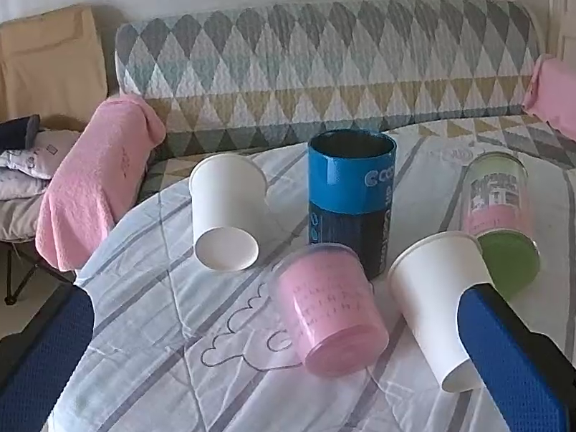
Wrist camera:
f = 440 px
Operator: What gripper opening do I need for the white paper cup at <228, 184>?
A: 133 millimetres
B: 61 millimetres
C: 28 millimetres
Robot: B
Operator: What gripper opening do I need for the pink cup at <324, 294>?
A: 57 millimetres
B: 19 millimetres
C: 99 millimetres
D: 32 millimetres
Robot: A
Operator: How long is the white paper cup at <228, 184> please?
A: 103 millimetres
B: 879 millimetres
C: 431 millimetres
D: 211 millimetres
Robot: A
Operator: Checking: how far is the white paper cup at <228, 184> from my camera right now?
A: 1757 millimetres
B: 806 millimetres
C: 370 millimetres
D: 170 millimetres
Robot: C
